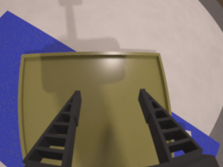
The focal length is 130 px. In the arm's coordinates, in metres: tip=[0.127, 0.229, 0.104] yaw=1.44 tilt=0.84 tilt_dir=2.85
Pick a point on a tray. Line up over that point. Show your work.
Tray: at (103, 104)
Going straight down, the gripper lands at: (100, 100)
Offset right in the picture ≈ 0.005 m
Offset up in the picture ≈ -0.006 m
Picture right, in the arm's axes = (cos(yaw), sin(yaw)) = (cos(1.44), sin(1.44)) = (0.130, 0.991)
Picture up, in the arm's axes = (-sin(yaw), cos(yaw)) = (-0.991, 0.130)
Move = offset right × picture right + offset up × picture up = 0.005 × (0.130, 0.991) + (-0.006) × (-0.991, 0.130) = (0.007, 0.004) m
Goal = tip + move = (0.127, 0.229) + (0.007, 0.004) = (0.134, 0.233) m
Length of the move = √(0.007² + 0.004²) = 0.008 m
Already lined up (within 0.02 m)? 0.008 < 0.02, so yes
